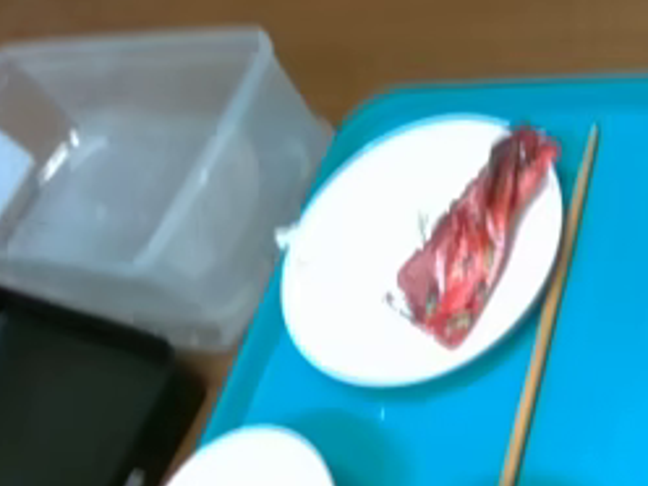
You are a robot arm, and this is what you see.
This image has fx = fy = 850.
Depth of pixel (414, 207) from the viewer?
547 mm, roughly.
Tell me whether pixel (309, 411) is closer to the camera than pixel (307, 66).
yep
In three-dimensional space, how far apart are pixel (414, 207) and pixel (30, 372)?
The distance is about 321 mm.
